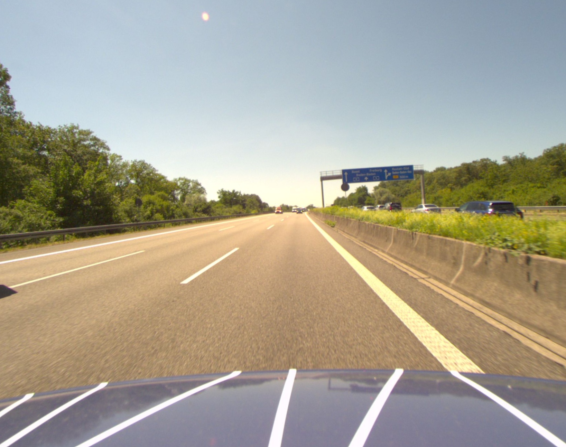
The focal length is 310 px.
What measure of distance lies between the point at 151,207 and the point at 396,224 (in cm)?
3342

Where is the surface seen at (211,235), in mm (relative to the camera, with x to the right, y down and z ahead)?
(-4525, 760, 20528)

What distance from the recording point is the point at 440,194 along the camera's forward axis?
60355 mm

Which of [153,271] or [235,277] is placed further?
[153,271]

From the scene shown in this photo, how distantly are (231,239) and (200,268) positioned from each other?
28.3 feet

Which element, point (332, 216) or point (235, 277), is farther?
point (332, 216)

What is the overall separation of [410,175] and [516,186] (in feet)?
63.7

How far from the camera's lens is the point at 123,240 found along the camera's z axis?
19.9m

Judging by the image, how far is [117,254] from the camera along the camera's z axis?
13.0m

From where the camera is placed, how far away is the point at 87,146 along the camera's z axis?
62497 mm

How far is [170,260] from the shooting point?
35.7ft

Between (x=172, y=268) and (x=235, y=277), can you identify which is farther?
(x=172, y=268)

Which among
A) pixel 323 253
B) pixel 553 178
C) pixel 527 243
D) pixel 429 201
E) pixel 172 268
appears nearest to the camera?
pixel 527 243

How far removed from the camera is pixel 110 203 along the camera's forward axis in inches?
1138

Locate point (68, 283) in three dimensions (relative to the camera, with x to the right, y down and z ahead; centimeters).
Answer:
(-515, 143, 785)

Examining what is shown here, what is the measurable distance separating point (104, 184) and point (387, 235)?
25693 millimetres

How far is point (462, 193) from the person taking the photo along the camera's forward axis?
157ft

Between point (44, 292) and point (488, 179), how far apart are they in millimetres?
57421

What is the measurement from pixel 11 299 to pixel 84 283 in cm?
136

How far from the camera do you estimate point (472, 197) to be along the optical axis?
4563cm

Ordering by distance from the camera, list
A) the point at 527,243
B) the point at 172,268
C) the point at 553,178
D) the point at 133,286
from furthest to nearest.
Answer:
the point at 553,178 > the point at 172,268 > the point at 133,286 > the point at 527,243

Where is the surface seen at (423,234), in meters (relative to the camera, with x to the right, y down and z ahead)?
(3.52, 0.27, 7.72)

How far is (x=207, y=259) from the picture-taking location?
10930 millimetres
